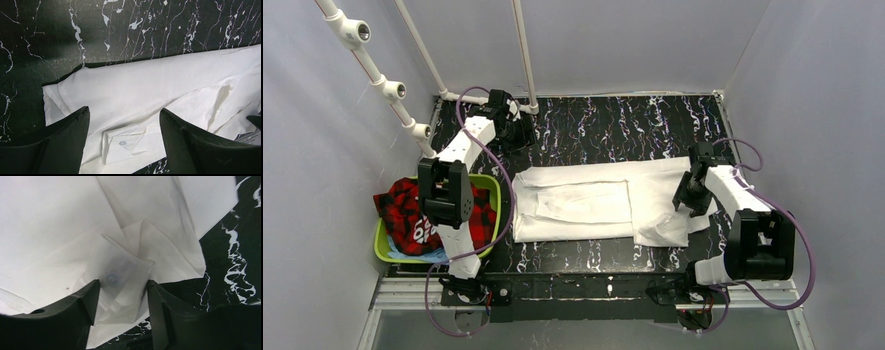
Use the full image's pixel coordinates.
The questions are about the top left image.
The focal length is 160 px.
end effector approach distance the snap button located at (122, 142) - 3.2 cm.
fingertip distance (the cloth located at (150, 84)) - 12.6 cm.
